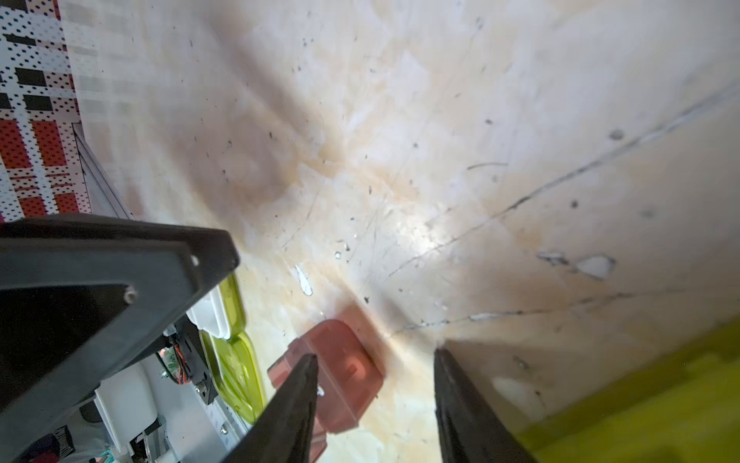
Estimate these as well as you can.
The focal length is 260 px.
In the photo, the brown pillbox at column 340, row 361 is found to the left of the gripper.
Relative to the camera, the brown pillbox at column 340, row 361 sits at a depth of 11.0 cm.
